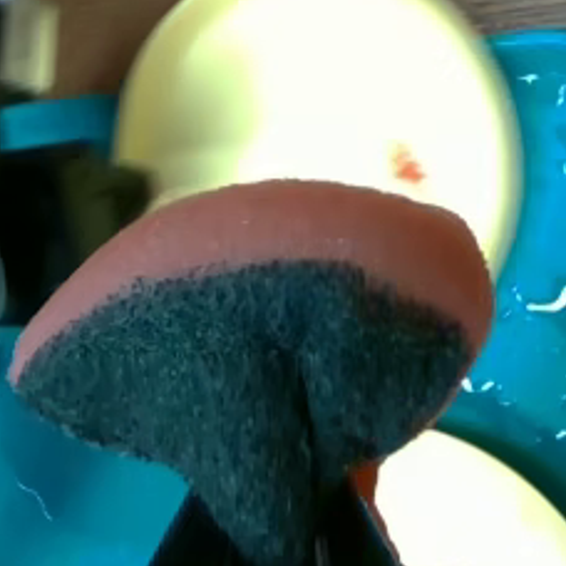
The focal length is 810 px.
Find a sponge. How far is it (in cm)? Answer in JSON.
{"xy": [254, 343], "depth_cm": 8.0}
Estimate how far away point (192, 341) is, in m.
0.081
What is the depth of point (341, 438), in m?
0.082
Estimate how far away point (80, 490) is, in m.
0.435
